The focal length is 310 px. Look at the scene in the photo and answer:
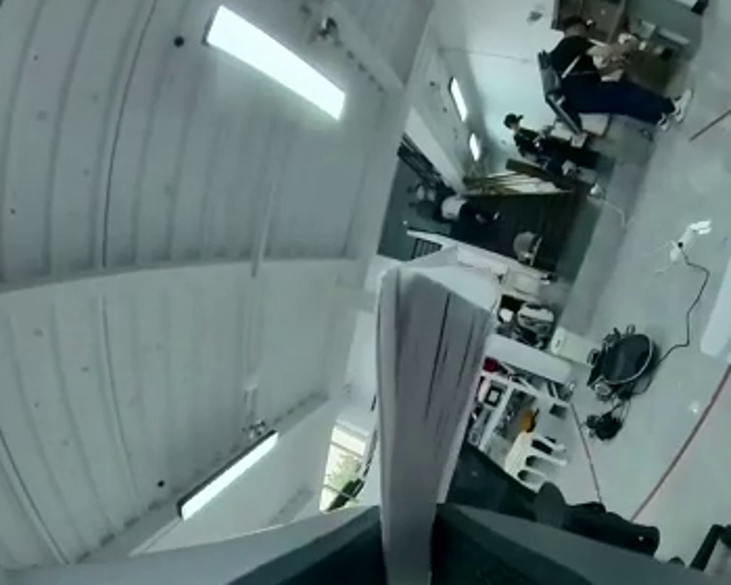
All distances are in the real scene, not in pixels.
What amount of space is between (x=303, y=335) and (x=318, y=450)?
7.451 feet

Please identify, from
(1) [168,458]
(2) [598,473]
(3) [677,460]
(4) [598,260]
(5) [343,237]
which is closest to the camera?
(3) [677,460]

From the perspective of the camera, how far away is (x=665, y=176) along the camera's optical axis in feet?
6.107

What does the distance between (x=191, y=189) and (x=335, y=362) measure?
9.733ft

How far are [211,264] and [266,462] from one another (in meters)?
2.592

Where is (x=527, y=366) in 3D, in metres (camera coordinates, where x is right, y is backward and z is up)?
(1.739, -3.043, -0.764)

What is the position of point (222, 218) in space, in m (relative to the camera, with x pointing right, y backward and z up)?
(-1.020, -2.239, 0.544)

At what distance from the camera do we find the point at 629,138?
2.467 meters

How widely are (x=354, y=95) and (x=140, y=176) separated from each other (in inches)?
87.22

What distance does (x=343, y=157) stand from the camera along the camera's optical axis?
3.292 m

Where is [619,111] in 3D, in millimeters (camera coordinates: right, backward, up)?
(2185, -2205, 1763)

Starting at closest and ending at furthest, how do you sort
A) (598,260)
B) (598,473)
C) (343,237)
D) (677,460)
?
1. (677,460)
2. (598,473)
3. (598,260)
4. (343,237)

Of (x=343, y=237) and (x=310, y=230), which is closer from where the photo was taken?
(x=310, y=230)

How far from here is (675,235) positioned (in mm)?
1491

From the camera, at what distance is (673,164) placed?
1.751 meters

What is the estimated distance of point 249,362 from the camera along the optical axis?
2.810 metres

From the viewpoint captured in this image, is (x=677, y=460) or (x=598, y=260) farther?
(x=598, y=260)

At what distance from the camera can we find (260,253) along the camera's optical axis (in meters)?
2.360

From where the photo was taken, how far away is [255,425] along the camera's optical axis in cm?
312.7

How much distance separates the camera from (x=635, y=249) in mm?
2104

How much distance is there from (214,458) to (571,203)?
233.93 inches

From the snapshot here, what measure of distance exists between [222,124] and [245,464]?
268.7 cm

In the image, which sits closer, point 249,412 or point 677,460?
point 677,460
